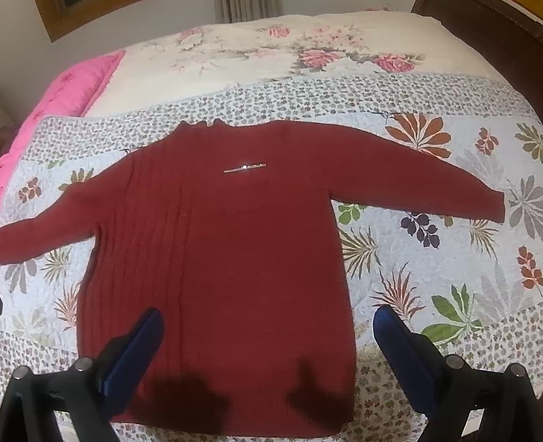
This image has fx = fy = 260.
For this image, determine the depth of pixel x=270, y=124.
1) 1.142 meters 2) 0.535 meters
2) 0.535 meters
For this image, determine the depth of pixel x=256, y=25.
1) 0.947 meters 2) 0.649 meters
1) 0.947 meters
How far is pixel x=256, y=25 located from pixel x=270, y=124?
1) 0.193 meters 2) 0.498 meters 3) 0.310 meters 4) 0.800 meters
4) 0.800 meters
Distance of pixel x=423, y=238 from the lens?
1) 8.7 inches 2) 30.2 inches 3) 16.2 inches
3) 16.2 inches
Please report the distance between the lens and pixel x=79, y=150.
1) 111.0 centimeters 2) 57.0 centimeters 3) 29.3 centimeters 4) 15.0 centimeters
2) 57.0 centimeters
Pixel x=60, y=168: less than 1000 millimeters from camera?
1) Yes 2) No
1) Yes
